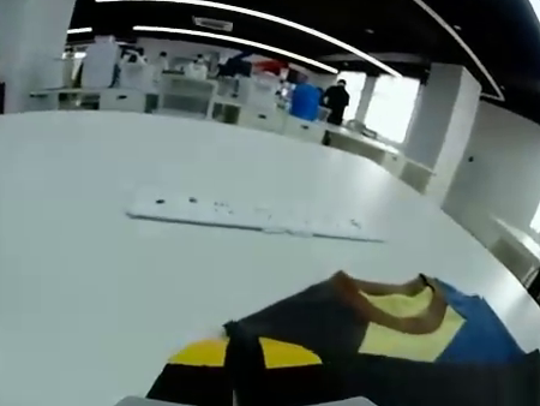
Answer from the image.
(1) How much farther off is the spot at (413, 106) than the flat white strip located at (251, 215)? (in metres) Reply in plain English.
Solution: Depth difference is 4.06m.
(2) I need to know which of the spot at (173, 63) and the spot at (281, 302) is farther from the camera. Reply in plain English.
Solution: The spot at (173, 63) is the more distant one.
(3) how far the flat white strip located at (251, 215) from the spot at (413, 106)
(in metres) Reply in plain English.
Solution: roughly 5.41m
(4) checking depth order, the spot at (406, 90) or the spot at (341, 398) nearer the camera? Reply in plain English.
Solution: It's the spot at (341, 398).
